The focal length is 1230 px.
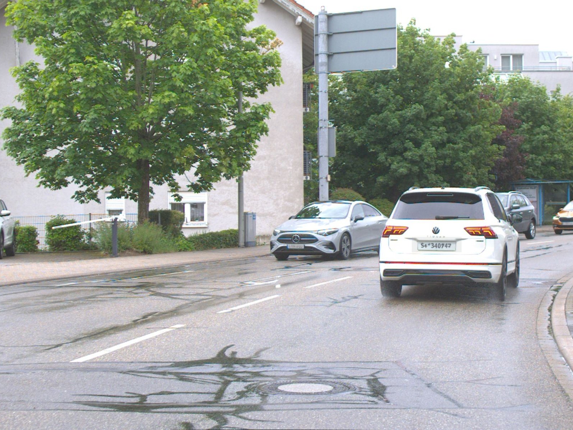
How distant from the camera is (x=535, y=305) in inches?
691

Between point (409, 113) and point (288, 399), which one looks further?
point (409, 113)

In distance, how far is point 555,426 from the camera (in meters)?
8.29

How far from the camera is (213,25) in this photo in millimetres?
31079

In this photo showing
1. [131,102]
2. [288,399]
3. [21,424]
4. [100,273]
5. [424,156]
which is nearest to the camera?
[21,424]

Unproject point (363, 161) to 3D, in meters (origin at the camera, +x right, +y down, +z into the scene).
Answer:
(3.20, -2.22, 50.91)

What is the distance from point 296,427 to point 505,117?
45.0 meters

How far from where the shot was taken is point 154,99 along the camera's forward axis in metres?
33.6

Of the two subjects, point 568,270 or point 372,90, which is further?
point 372,90

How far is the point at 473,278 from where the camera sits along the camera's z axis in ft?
55.0

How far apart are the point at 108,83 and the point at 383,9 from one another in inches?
386

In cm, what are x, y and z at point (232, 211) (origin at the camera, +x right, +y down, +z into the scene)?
(-201, -12, 4571)

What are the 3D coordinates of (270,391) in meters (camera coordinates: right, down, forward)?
(-0.13, 1.40, 9.77)

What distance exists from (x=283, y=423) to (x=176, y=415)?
820 mm

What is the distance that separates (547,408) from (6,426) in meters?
3.86

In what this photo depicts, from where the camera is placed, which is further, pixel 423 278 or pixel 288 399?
pixel 423 278

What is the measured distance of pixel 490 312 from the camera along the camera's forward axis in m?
16.4

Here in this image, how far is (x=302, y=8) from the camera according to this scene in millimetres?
44785

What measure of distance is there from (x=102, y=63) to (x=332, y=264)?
886 cm

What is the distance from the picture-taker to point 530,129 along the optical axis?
64295 millimetres

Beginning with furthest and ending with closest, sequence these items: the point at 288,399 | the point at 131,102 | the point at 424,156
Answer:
1. the point at 424,156
2. the point at 131,102
3. the point at 288,399

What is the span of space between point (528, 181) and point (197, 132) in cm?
3316

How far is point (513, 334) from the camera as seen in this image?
46.1 feet
